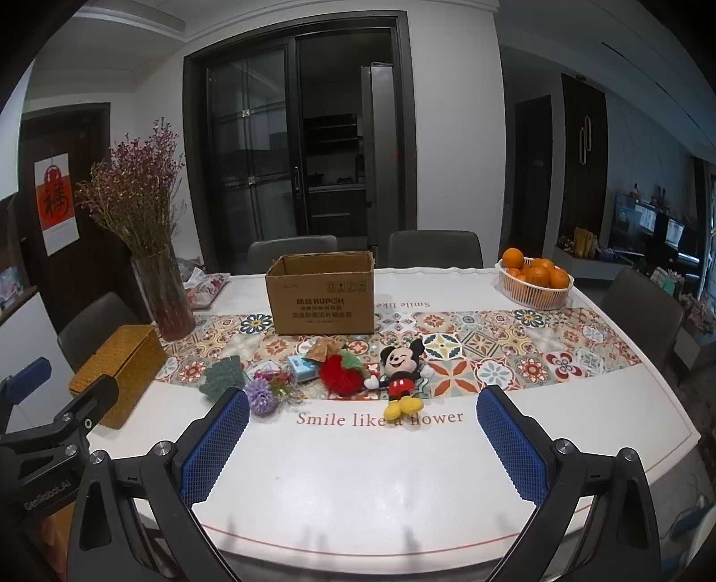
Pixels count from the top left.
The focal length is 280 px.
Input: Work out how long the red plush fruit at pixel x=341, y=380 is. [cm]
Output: Around 7.7 centimeters long.
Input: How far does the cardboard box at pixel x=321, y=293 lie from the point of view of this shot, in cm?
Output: Close to 57.3 centimeters.
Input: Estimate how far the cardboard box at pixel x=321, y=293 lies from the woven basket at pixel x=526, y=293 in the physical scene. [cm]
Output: That's roughly 55.1 centimeters.
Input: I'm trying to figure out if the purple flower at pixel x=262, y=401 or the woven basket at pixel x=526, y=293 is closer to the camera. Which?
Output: I'd say the purple flower.
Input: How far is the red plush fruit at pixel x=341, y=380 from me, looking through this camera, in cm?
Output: The depth is 45.1 centimeters.
